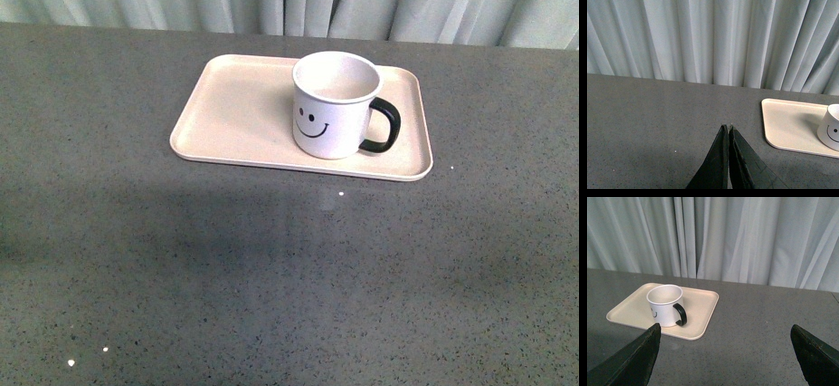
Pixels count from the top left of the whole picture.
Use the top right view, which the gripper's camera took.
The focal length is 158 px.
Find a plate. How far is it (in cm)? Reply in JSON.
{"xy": [787, 126], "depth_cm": 47.1}
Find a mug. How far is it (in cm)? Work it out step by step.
Pixel: (832, 128)
Edge pixels: (827, 106), (827, 146)
Size in the image = 146 - 106 = 40 px
Physical size ~ 10.3 cm
Distance from the camera = focal length * physical size / size in the image = 158 * 10.3 / 40 = 40.7 cm
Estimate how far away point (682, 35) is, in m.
0.604
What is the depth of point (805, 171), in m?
0.341
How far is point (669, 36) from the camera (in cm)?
63.6
